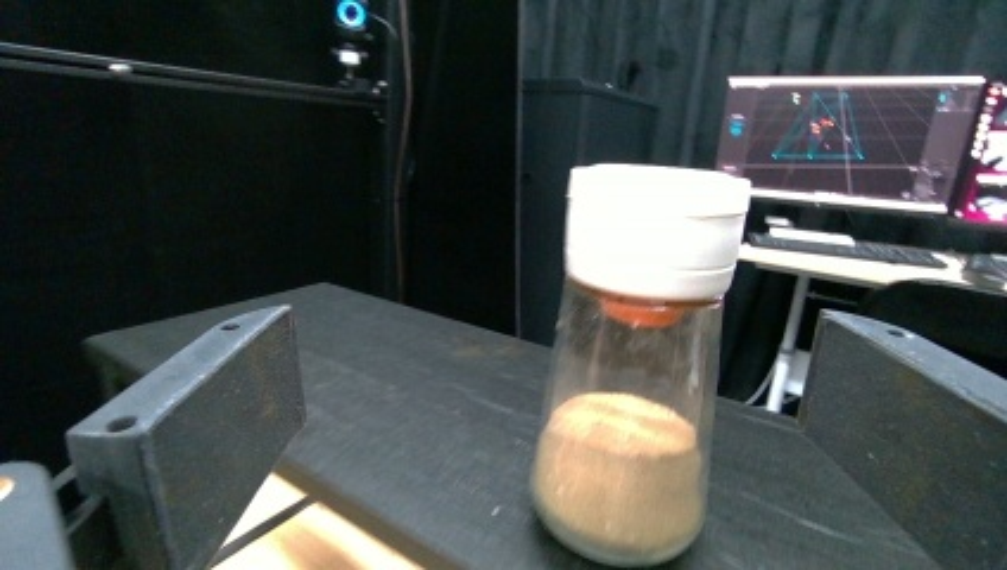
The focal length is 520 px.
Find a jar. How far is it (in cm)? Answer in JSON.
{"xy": [656, 217], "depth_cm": 14.3}
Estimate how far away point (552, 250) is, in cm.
149.6
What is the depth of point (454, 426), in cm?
25.6
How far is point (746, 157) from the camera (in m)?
1.485
